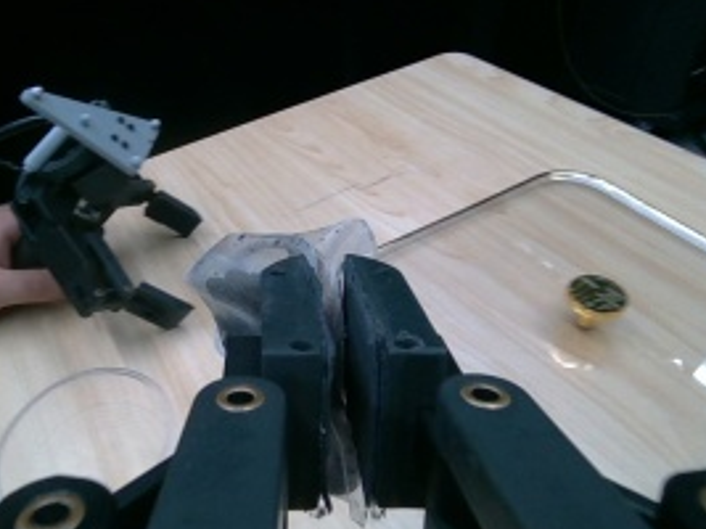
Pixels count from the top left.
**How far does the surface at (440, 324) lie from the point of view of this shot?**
14.9 in

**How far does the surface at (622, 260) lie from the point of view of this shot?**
16.7 in

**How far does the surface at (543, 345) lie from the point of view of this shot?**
14.5 in

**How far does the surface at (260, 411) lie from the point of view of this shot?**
2.6 in

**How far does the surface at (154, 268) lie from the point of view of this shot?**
16.4 in

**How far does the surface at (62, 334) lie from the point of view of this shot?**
14.4 in

